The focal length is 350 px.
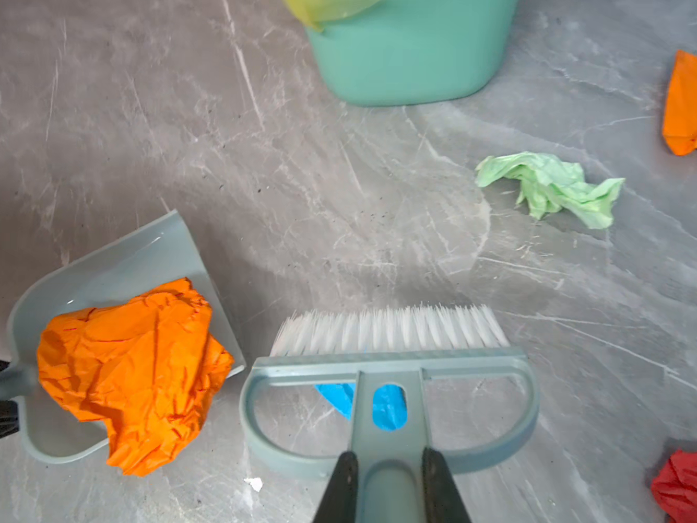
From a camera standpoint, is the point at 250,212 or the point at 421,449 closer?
the point at 421,449

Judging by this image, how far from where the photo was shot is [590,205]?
241 mm

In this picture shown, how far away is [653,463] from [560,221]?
171mm

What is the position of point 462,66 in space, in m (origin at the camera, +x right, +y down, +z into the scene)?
(0.102, -0.161, 0.302)

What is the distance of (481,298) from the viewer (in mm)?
264

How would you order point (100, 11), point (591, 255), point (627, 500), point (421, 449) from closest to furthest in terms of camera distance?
point (421, 449) → point (627, 500) → point (591, 255) → point (100, 11)

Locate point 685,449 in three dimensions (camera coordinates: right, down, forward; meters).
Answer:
(0.220, 0.114, 0.201)

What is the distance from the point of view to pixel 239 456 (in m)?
0.257

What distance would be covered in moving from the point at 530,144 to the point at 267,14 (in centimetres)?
34.0

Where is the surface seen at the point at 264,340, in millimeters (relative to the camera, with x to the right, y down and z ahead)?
(-64, 58, 286)

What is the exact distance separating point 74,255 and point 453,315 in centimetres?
35.6

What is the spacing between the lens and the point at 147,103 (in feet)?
1.357

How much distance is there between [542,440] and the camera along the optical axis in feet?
0.724

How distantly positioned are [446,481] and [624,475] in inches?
8.79

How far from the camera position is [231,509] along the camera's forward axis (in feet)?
0.805

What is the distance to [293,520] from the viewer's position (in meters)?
0.235

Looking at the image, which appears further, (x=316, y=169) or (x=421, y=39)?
(x=316, y=169)

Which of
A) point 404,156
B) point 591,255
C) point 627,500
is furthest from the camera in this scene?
point 404,156

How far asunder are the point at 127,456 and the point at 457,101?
1.182ft

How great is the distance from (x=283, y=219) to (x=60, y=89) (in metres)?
0.329

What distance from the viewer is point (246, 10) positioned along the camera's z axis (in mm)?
449

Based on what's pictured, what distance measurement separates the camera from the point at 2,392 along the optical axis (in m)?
0.229
